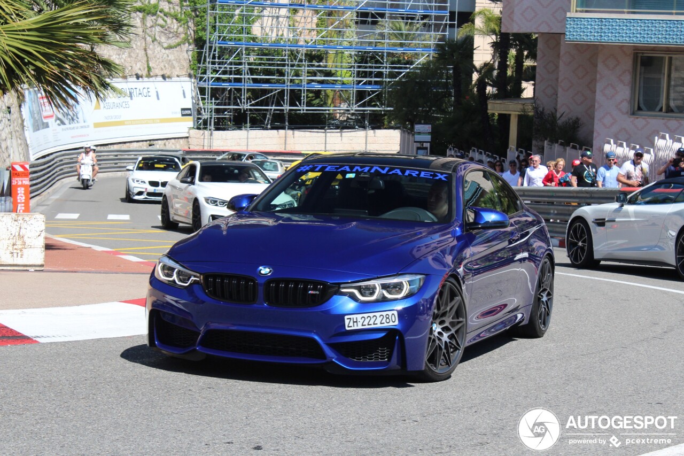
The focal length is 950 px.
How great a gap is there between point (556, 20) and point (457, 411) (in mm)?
24834

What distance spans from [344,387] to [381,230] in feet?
3.68

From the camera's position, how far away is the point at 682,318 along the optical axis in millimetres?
9609

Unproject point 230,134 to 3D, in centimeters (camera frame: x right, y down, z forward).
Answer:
(-667, -556, 5709)

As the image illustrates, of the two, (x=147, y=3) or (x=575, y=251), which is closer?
(x=575, y=251)

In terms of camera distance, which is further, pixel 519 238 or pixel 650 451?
pixel 519 238

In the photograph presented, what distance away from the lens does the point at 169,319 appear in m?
6.11

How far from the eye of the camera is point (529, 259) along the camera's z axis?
7961 millimetres

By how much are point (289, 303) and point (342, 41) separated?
57854 millimetres

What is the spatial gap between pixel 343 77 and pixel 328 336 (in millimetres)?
56326

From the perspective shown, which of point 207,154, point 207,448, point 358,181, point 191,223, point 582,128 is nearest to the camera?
point 207,448

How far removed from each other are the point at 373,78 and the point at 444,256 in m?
55.0

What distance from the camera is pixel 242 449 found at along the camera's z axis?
15.2 feet

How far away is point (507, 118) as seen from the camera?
41.7 metres

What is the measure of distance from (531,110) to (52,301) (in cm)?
2707

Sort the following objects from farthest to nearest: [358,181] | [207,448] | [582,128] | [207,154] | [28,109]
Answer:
1. [207,154]
2. [28,109]
3. [582,128]
4. [358,181]
5. [207,448]

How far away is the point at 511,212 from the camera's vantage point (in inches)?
323

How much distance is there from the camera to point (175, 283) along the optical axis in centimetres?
609

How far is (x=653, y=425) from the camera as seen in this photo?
17.9 feet

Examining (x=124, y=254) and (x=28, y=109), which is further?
(x=28, y=109)

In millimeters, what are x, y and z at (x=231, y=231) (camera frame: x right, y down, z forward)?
(-748, 22, 6473)

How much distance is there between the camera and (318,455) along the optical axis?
4617mm

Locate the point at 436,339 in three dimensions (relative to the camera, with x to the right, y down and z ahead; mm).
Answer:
(614, 719, 6176)
